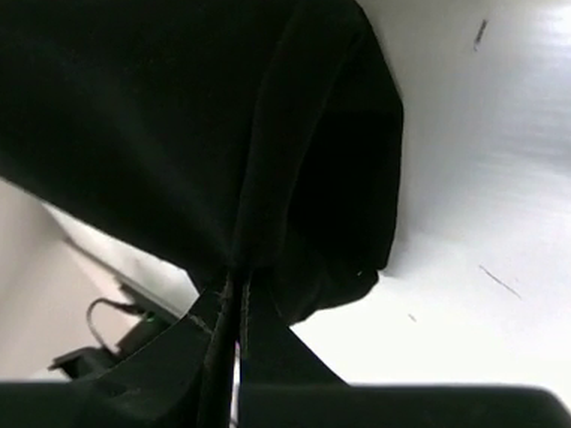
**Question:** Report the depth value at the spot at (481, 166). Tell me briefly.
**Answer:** The distance from the camera to the spot at (481, 166) is 0.172 m.

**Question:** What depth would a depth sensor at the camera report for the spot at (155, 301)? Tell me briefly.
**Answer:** Along the camera's viewing axis, the spot at (155, 301) is 0.712 m out.

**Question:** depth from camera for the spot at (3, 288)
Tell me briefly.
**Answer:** In camera coordinates, the spot at (3, 288) has a depth of 0.884 m.

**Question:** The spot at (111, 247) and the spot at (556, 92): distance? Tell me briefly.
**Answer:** The 3D distance between the spot at (111, 247) and the spot at (556, 92) comes to 0.629 m.

